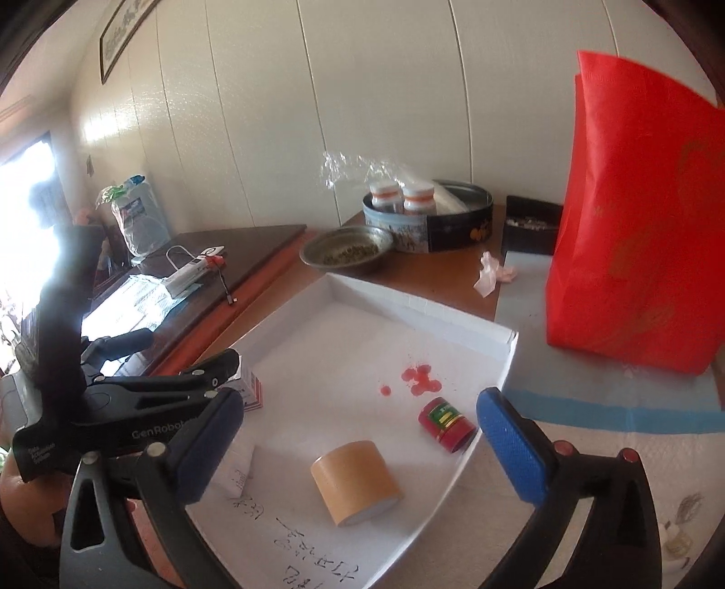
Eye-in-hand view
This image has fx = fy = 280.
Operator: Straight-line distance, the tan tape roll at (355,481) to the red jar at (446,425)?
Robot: 8.2 centimetres
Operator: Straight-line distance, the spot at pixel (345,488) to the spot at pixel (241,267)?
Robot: 66.0 centimetres
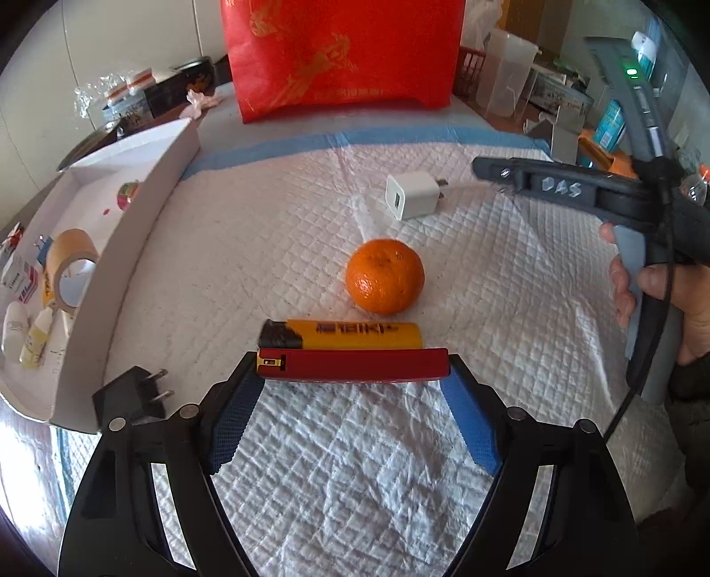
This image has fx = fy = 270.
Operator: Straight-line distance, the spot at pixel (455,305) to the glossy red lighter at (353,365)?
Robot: 8.0 centimetres
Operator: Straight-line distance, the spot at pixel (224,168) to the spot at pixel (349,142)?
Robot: 12.2 centimetres
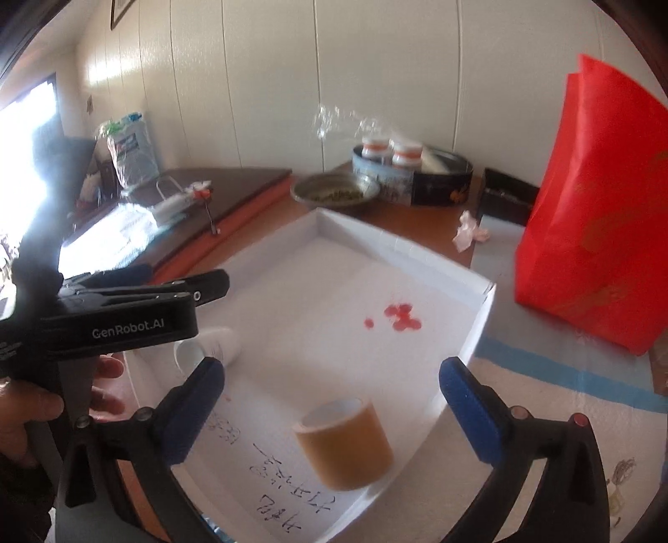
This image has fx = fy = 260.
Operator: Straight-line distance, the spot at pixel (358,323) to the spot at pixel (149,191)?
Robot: 111.0 centimetres
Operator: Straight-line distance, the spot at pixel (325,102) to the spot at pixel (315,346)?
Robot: 69.7 centimetres
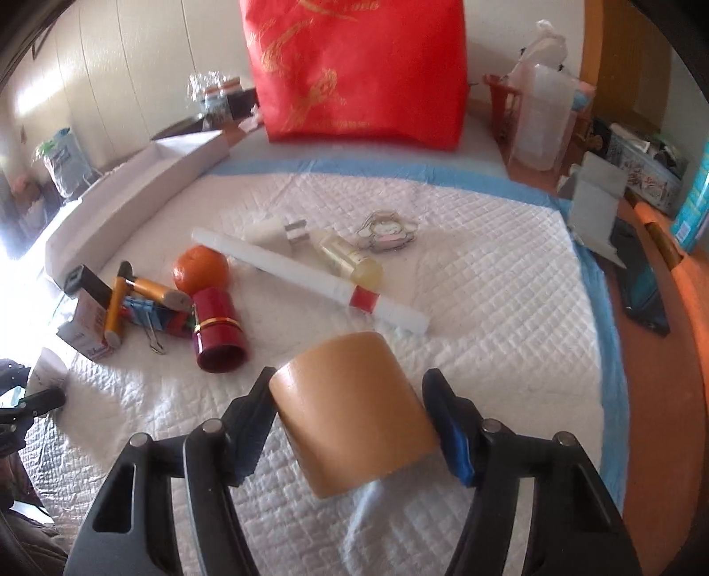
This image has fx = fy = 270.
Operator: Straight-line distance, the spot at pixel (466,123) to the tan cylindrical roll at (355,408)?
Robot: 47.6 centimetres
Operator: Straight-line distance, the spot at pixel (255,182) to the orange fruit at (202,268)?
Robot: 15.6 centimetres
